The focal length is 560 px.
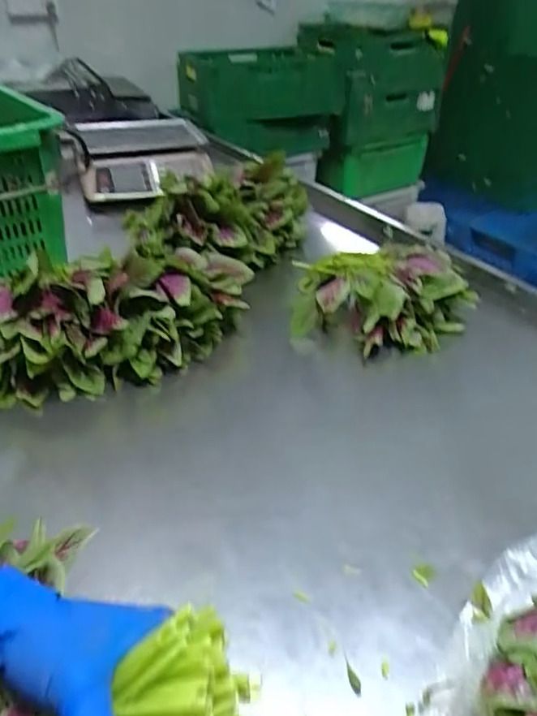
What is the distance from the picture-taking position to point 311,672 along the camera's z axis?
502 millimetres

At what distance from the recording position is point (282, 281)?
1082 millimetres

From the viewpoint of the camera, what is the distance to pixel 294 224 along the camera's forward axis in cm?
114.2

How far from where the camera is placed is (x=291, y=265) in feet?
3.48

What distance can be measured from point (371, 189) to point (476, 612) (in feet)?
8.23

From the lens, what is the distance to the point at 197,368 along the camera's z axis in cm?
87.9

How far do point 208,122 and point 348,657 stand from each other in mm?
1626

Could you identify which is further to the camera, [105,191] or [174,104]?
[174,104]

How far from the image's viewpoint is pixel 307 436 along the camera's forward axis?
73.6 cm

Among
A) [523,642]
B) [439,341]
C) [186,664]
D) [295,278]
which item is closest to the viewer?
[186,664]

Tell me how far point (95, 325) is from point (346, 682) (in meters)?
0.53

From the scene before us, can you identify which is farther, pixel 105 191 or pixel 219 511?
pixel 105 191

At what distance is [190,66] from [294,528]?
4.642ft

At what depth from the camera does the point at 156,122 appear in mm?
1405

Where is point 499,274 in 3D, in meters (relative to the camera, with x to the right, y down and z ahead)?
(0.461, -0.166, 1.110)

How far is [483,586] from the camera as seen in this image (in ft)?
1.82

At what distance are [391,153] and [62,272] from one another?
2.04m

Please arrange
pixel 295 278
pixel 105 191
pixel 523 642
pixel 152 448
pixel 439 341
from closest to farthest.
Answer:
pixel 523 642
pixel 152 448
pixel 439 341
pixel 295 278
pixel 105 191

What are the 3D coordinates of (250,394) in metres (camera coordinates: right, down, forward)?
(-0.026, 0.053, 0.794)

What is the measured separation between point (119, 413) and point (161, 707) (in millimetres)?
578

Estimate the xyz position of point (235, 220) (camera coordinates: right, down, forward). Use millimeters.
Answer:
(-58, -244, 988)

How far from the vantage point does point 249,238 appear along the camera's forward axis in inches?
40.62

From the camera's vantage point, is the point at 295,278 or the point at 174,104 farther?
the point at 174,104
